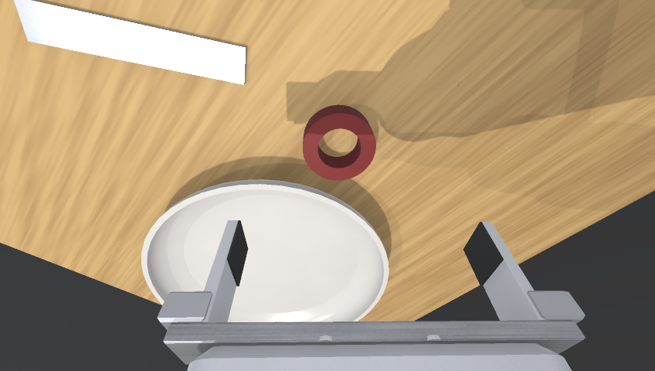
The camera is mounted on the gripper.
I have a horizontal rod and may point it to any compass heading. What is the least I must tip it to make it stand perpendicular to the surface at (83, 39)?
90°

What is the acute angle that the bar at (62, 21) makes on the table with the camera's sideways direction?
12°

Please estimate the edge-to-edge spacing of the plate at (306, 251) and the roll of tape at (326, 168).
1.0 cm

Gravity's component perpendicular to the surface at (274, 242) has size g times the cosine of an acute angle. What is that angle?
0°

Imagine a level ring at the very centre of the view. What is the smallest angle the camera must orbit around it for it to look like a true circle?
33°

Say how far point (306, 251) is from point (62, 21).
24.1 cm

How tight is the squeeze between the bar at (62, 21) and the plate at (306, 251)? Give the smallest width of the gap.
6.8 cm

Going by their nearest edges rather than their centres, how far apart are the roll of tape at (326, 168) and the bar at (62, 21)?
5.1 cm

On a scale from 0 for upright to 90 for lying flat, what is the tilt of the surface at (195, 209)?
60°

